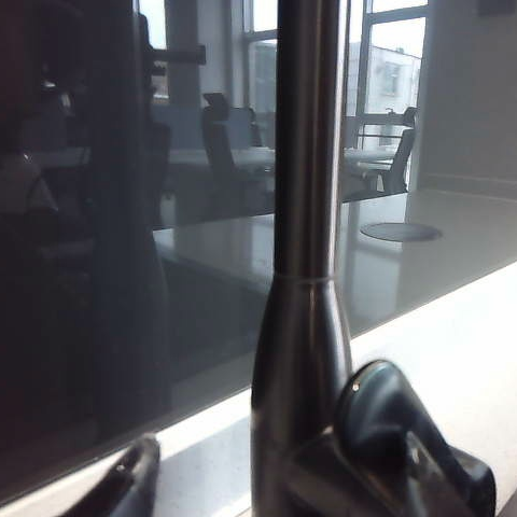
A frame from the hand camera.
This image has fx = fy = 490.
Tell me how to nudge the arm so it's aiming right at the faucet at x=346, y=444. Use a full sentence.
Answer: To line the gripper up with the faucet at x=346, y=444, it should move 1.3 cm right and 0.0 cm up.
